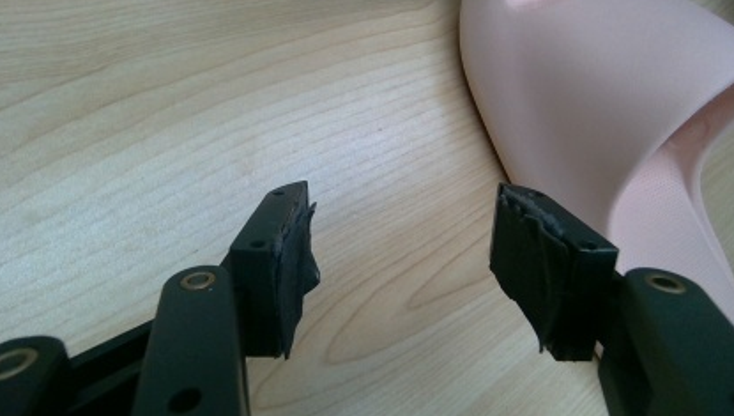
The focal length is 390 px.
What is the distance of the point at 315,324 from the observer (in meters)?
0.14

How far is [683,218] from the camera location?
23.4cm

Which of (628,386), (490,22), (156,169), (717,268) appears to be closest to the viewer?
(628,386)

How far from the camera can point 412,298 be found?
157 millimetres

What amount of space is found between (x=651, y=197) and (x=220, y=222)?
0.797ft

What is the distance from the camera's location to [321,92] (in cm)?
16.8

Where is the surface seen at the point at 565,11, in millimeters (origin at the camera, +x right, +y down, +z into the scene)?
(85, -85, 165)

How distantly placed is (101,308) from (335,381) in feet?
0.26

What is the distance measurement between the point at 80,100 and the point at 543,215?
0.497ft

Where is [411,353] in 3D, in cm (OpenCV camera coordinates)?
(1.7, 5.7, 15.0)

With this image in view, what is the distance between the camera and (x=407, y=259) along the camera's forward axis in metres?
0.16

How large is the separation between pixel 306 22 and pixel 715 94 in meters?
0.16

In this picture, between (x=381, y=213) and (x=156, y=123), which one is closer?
(x=156, y=123)

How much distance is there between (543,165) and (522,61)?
0.157 feet

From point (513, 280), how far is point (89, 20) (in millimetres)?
170

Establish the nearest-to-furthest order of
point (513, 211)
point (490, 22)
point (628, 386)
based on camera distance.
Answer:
1. point (628, 386)
2. point (513, 211)
3. point (490, 22)

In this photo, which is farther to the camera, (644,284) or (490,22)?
(490,22)

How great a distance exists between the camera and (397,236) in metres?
0.16

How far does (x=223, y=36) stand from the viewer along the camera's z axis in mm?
158

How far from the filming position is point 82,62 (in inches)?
5.33

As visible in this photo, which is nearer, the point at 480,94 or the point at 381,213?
the point at 381,213

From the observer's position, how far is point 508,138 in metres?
0.18

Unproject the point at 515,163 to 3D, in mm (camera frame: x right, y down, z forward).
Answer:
(69, -21, 179)
